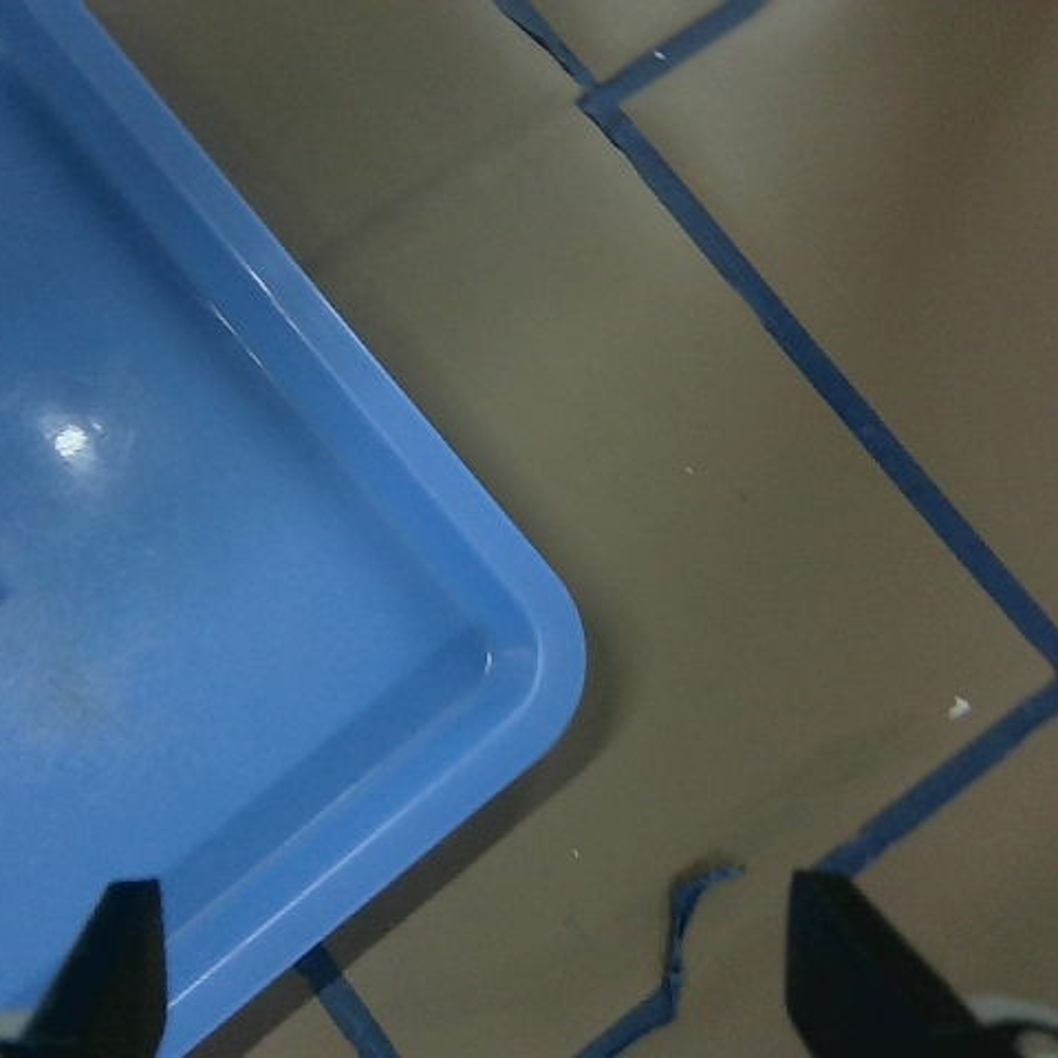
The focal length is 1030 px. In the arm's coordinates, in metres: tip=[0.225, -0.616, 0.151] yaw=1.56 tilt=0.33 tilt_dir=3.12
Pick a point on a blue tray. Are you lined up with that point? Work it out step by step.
Blue tray: at (254, 649)
Spot straight below the gripper: (441, 836)
Gap right in the image ≈ -0.055 m
Gap up in the image ≈ 0.054 m
Image right, in the arm's axes = (cos(yaw), sin(yaw)) = (cos(1.56), sin(1.56)) = (0.011, 1.000)
Image up, in the arm's axes = (-sin(yaw), cos(yaw)) = (-1.000, 0.011)
Move = gap right × image right + gap up × image up = -0.055 × (0.011, 1.000) + 0.054 × (-1.000, 0.011) = (-0.055, -0.054) m
Goal = tip + move = (0.225, -0.616) + (-0.055, -0.054) = (0.170, -0.670) m
Length of the move = √((-0.055)² + (-0.054)²) = 0.077 m
Lined up (within 0.02 m)? 0.077 ≥ 0.02, so no
